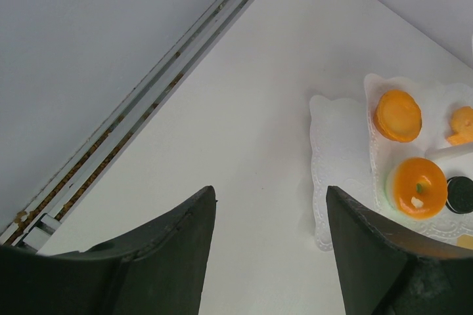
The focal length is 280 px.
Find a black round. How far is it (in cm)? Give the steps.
Position in the image: (463, 197)
Edges: (463, 176), (463, 213)
Span in the image = 213 − 176 = 37 px
True span ≈ 4.4 cm
Distance = focal length × true span / span in the image = 280 × 4.4 / 37 = 33.3 cm
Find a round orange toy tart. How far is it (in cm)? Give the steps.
Position in the image: (416, 180)
Edges: (389, 173), (445, 201)
Span in the image = √((445 − 389)² + (201 − 173)²) = 63 px
True span ≈ 6.7 cm
Distance = focal length × true span / span in the image = 280 × 6.7 / 63 = 29.8 cm
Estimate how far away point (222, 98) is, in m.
0.45
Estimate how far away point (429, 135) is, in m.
0.35
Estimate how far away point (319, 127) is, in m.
0.46
